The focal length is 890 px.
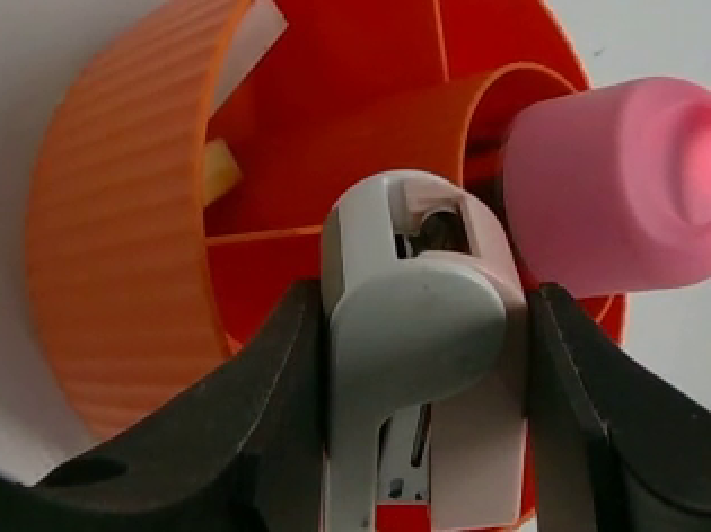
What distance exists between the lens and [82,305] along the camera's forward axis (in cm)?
19.4

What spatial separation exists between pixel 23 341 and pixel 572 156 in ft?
0.483

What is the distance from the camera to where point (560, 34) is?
0.808ft

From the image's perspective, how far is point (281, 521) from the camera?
3.74 inches

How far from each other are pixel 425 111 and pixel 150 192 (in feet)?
0.190

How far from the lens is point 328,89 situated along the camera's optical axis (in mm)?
232

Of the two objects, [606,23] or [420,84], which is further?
[606,23]

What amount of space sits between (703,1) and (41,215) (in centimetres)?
48.1

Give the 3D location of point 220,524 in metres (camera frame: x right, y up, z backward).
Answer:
(-0.010, -0.019, -0.071)

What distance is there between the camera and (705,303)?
50.6 cm

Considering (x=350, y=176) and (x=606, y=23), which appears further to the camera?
(x=606, y=23)

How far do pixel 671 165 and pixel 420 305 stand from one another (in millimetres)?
65

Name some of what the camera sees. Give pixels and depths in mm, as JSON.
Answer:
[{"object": "small grey block", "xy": [411, 280], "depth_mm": 119}, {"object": "orange tub", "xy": [118, 204], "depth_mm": 181}]

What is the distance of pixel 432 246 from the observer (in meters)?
0.132

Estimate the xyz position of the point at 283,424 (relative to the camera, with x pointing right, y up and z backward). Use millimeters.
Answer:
(-7, -16, -96)

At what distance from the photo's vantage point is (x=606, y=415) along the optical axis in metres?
0.088

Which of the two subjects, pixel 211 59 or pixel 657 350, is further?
pixel 657 350

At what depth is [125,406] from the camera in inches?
7.76
